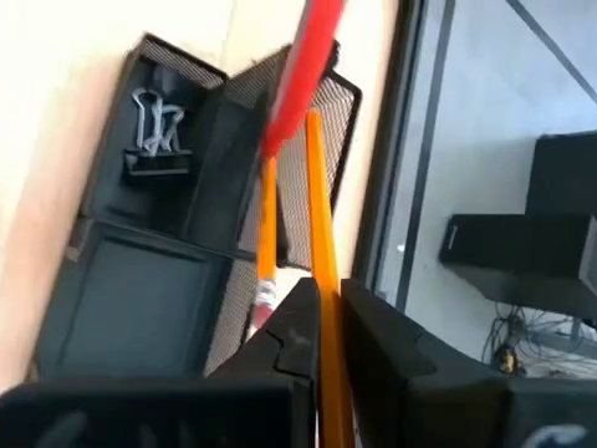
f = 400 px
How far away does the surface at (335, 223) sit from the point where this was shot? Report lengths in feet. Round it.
1 foot.
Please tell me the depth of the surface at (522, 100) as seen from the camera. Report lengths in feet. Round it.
7 feet.
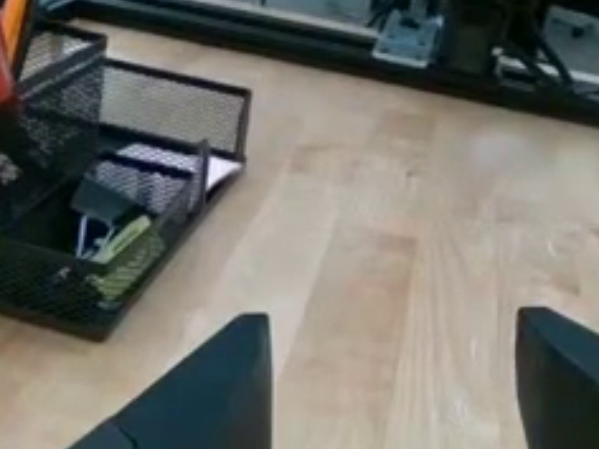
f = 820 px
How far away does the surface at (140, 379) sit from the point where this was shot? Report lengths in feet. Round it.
1 foot.
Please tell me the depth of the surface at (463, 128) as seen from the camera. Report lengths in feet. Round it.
2 feet.
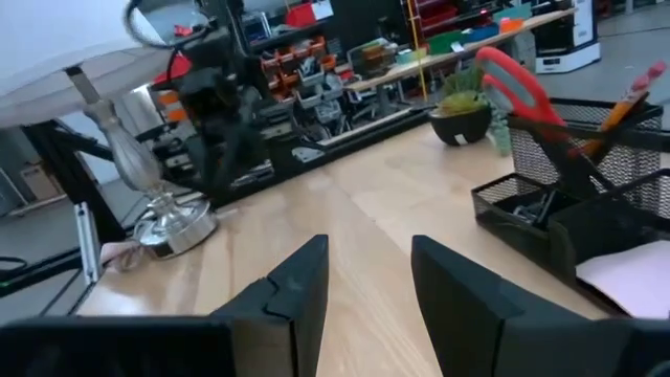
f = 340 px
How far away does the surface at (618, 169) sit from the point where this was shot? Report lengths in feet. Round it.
1 foot.
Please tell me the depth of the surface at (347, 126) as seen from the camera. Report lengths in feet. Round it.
8 feet.
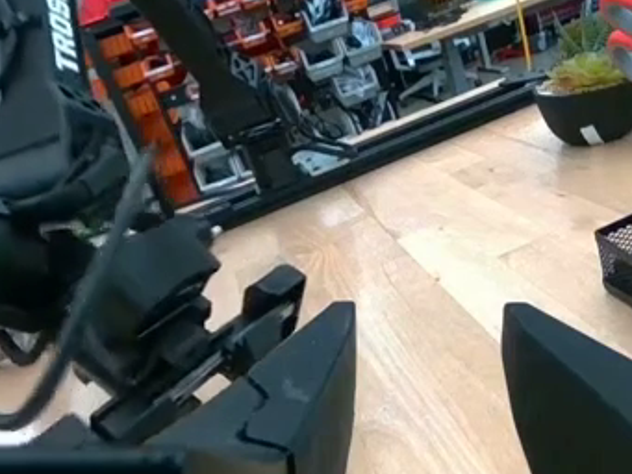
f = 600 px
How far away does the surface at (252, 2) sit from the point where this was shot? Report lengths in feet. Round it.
7 feet.
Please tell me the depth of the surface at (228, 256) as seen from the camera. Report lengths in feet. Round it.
2 feet.
